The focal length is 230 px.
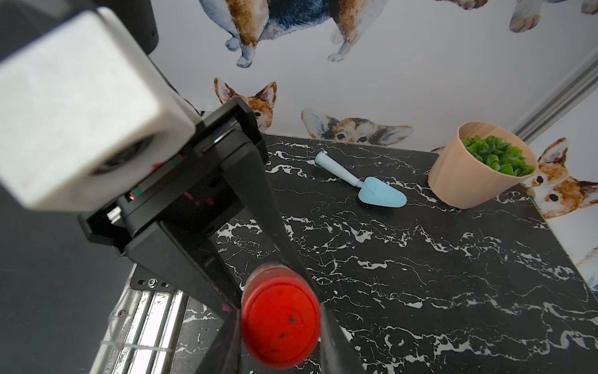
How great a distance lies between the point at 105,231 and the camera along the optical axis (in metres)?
0.105

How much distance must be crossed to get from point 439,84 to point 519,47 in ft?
0.416

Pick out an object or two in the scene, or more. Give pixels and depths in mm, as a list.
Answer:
- lid [279,324]: 85 mm

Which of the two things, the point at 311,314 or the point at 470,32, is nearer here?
the point at 311,314

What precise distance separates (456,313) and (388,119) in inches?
15.89

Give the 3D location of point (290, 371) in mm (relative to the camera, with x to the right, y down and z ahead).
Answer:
(-13, 234, 304)

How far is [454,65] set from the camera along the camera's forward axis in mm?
483

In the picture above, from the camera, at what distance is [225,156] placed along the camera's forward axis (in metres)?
0.111

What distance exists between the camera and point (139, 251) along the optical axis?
0.098 metres

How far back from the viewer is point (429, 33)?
440 millimetres

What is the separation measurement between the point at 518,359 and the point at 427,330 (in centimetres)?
13.3

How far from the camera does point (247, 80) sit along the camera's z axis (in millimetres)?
511

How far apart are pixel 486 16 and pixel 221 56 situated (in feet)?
1.593

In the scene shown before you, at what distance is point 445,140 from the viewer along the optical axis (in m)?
0.630

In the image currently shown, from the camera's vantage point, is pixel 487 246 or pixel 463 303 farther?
pixel 487 246

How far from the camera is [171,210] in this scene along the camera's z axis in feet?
0.351

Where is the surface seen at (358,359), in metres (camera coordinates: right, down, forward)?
(0.017, 0.048, 0.068)

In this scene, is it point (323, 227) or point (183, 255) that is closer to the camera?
point (183, 255)
